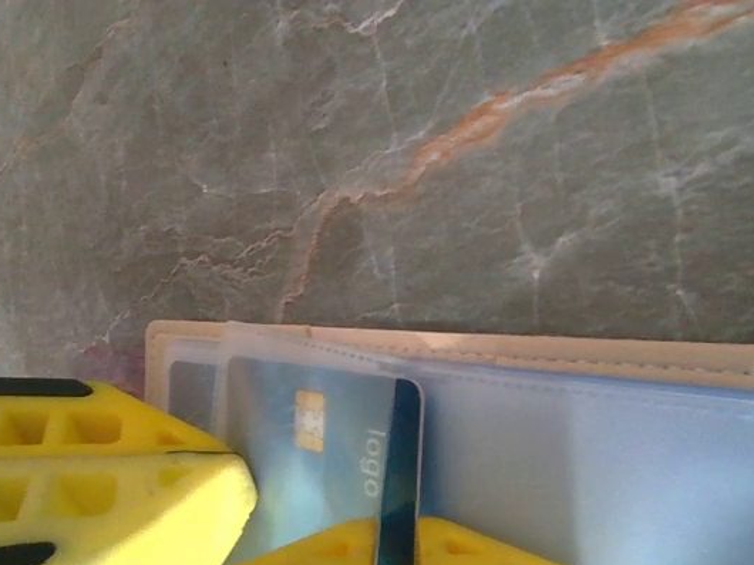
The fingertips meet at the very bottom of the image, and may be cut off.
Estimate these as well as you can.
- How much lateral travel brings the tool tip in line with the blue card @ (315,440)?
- 1.6 centimetres to the left.
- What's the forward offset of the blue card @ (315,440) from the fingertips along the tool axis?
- ~1.6 centimetres.
